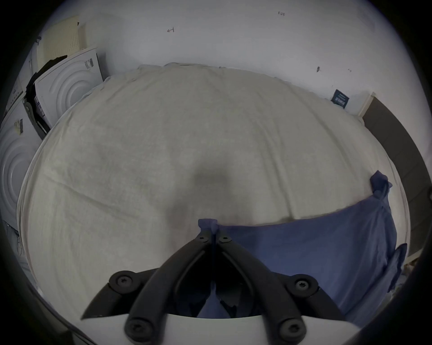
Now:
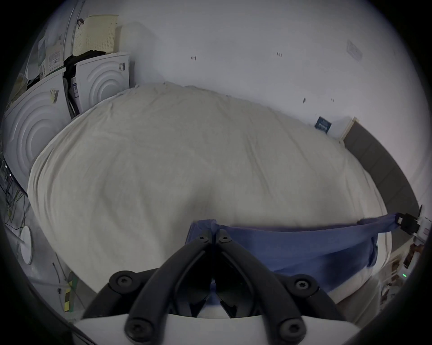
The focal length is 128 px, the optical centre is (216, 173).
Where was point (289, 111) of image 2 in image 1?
[301, 83]
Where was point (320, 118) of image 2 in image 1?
[337, 91]
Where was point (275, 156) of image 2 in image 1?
[317, 172]
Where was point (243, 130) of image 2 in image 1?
[253, 119]
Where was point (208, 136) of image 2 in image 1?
[182, 146]
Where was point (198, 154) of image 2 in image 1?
[157, 210]
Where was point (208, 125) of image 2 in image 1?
[185, 118]
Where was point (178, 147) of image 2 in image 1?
[119, 192]
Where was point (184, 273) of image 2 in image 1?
on the gripper
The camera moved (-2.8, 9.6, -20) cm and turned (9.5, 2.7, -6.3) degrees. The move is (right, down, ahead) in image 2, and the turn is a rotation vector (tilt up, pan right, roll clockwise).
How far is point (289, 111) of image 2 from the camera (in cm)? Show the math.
Same point in image 1: (301, 83)
Lens distortion: too large to triangulate
Depth by eye ≈ 92.4 cm
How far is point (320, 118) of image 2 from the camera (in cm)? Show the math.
Same point in image 1: (337, 91)
Lens distortion: too large to triangulate
Depth by eye ≈ 86.5 cm
